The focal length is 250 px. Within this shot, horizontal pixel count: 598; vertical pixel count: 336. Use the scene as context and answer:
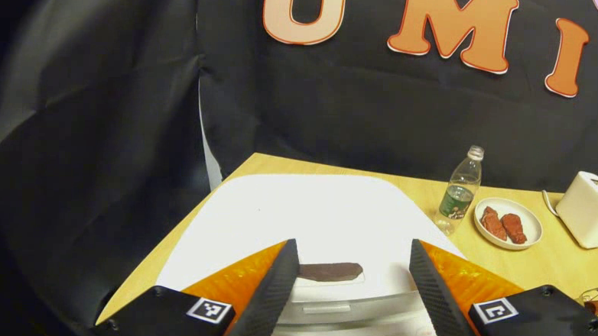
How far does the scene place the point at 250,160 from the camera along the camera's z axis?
774mm

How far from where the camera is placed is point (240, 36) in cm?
71.9

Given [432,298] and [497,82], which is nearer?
[432,298]

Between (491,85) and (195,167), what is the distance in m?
1.113

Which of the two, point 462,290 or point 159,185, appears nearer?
point 462,290

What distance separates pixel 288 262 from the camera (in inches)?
5.62

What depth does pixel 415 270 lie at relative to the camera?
5.07 inches

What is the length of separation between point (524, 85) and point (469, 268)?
707 mm

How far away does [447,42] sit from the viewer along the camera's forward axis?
0.468 meters

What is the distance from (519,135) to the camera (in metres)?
0.509

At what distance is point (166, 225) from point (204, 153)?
15.31 inches

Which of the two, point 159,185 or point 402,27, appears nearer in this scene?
point 402,27

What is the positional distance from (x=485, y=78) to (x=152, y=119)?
1.031 metres

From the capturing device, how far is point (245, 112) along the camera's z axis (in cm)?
91.1

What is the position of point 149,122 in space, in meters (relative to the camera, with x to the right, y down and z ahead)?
(-0.510, -0.156, 0.695)

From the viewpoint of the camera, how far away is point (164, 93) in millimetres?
720

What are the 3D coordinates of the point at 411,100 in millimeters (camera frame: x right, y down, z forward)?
(308, -215, 606)
